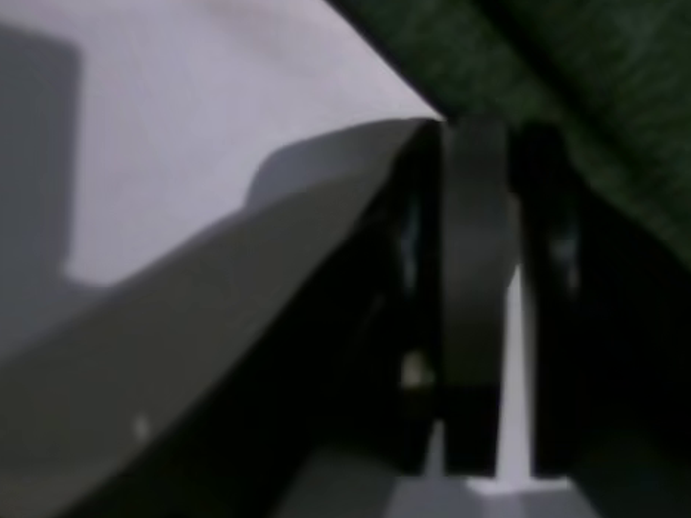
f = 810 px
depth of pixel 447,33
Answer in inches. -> 4.1 inches
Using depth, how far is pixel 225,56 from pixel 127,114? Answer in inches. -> 0.5 inches
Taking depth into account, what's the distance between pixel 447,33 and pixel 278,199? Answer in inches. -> 1.2 inches
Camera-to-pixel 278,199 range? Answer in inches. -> 4.2 inches
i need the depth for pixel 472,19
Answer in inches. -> 4.1 inches
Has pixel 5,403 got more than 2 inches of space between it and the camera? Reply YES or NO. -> YES
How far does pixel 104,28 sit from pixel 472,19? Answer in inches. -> 1.7 inches
